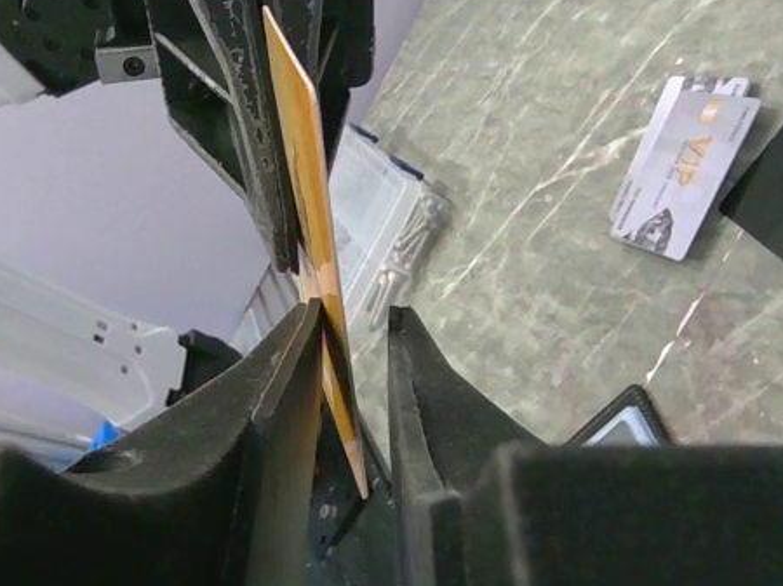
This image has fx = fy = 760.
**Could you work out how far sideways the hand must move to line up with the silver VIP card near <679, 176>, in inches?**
Estimate: 6.1 in to the right.

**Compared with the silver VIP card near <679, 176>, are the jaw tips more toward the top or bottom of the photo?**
The jaw tips are closer to the bottom edge than the silver VIP card near <679, 176>.

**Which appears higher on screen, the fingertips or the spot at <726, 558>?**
In the picture, the fingertips appear higher than the spot at <726, 558>.

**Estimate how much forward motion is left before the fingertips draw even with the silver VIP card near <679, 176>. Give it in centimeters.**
18.4 cm along the approach axis.

